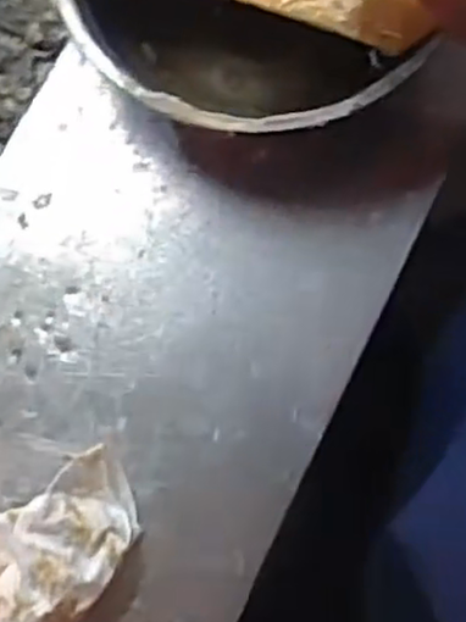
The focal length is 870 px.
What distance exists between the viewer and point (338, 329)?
47.3 centimetres

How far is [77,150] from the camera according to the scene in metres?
0.502

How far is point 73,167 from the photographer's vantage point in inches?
19.69

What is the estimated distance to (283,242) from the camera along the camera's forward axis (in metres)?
0.485

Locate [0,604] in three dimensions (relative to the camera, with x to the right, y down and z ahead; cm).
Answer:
(-11.2, 14.2, 43.0)

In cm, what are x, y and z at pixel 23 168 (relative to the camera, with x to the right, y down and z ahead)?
(-12.0, -8.2, 50.1)

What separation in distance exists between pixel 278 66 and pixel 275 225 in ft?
0.301

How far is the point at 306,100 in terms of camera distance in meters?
0.498

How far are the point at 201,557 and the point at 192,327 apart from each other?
4.77 inches

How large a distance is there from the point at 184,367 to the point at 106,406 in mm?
47

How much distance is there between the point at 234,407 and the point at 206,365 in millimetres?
28

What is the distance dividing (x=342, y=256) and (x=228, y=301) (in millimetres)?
68

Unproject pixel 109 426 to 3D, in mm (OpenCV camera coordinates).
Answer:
(-66, 61, 469)

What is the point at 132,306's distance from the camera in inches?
18.96

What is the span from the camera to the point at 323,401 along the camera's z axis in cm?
46.5

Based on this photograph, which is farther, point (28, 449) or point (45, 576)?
point (28, 449)

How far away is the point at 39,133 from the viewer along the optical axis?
0.506 metres

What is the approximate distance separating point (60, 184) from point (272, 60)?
14.1cm

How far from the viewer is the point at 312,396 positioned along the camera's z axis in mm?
466
